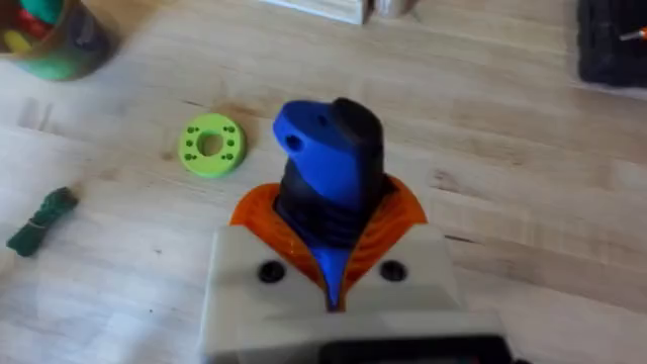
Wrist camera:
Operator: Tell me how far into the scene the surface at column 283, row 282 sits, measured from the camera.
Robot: 131 millimetres
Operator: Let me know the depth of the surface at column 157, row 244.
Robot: 503 millimetres
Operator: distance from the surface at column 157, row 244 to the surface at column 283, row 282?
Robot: 434 millimetres
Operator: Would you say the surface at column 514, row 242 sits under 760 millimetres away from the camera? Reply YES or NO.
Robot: YES
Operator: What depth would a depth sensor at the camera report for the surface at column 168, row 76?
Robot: 584 millimetres
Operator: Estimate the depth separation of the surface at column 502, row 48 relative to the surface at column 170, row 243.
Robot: 76 millimetres
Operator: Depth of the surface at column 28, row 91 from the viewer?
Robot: 584 millimetres
